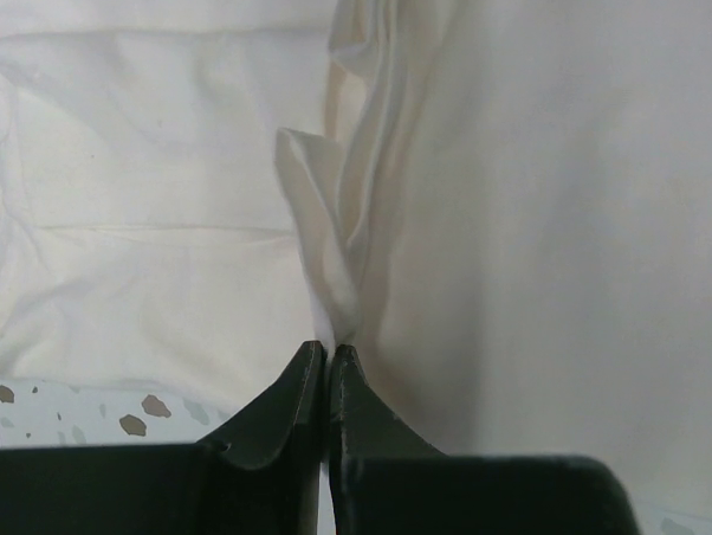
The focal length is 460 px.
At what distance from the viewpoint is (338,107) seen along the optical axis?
0.577 feet

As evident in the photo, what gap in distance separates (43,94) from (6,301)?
12.5 centimetres

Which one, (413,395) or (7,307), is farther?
(7,307)

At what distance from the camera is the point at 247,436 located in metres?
0.077

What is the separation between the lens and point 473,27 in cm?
15.5

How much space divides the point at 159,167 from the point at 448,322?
153mm

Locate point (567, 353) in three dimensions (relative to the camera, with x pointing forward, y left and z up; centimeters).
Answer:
(15.5, -7.2, -2.9)

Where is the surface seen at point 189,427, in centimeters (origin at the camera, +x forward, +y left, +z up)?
(23.7, 8.6, -8.3)

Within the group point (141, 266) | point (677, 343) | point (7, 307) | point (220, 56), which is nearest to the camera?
point (677, 343)

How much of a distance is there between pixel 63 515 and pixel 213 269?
19.2cm

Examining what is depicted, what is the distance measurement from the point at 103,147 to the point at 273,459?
22.7 centimetres

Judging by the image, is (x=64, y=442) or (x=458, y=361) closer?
(x=458, y=361)

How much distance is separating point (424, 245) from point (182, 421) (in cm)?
16.1

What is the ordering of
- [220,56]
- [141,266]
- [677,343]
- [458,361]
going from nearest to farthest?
1. [677,343]
2. [458,361]
3. [220,56]
4. [141,266]

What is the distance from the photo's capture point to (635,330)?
0.146 m

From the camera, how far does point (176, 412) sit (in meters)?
0.239

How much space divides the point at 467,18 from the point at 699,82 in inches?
2.86

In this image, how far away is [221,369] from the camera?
217 mm

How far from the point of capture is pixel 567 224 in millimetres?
151

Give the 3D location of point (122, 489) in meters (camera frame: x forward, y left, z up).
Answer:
(0.031, 0.016, -0.015)

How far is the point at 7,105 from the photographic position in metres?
0.267

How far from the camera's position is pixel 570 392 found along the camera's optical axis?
0.157m
